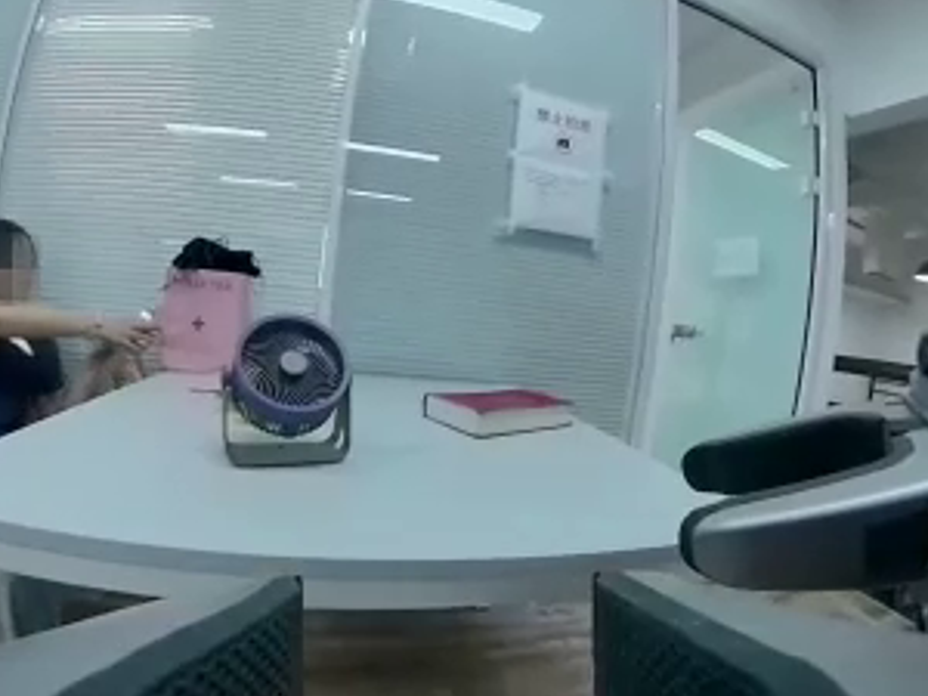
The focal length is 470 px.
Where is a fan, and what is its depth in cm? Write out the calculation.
Position in the image: (289, 372)
Opposite edges: (224, 391), (348, 391)
Apparent span = 348 - 224 = 124 px
Physical span ≈ 15.9 cm
Distance from the camera = focal length · physical span / apparent span = 470 · 15.9 / 124 = 60.3 cm
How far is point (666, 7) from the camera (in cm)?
148.2
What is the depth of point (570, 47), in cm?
142.5
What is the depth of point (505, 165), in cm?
143.3
